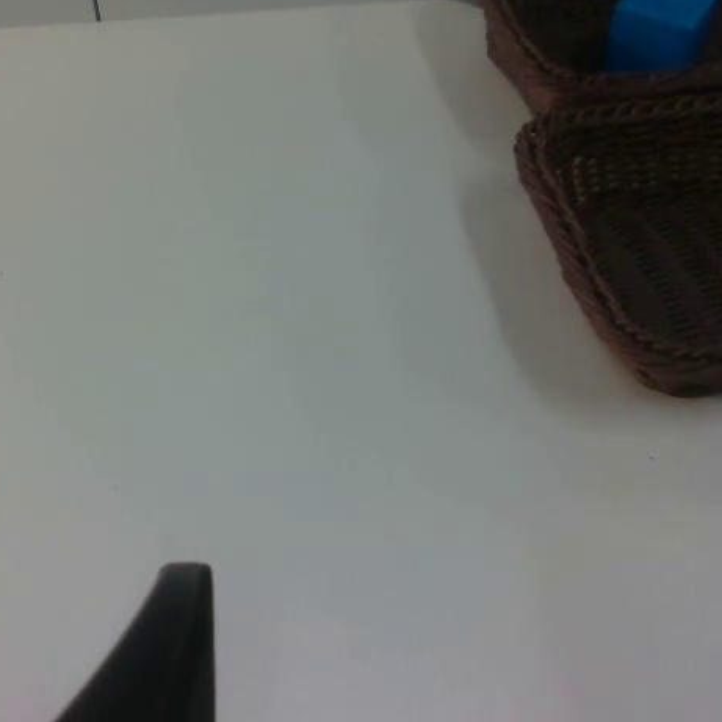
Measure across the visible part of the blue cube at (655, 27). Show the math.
Physical size ≈ 5.6 cm
Opposite edges: (612, 14), (702, 42)
Apparent size = sqrt((702 - 612)^2 + (42 - 14)^2) = 94 px
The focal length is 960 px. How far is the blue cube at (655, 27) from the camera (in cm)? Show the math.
Distance from the camera = focal length * physical size / apparent size = 960 * 5.6 / 94 = 57.2 cm
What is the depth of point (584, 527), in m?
0.446
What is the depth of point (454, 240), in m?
0.574
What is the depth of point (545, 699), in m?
0.396
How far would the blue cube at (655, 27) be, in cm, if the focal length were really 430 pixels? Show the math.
Distance from the camera = focal length * physical size / apparent size = 430 * 5.6 / 94 = 25.6 cm
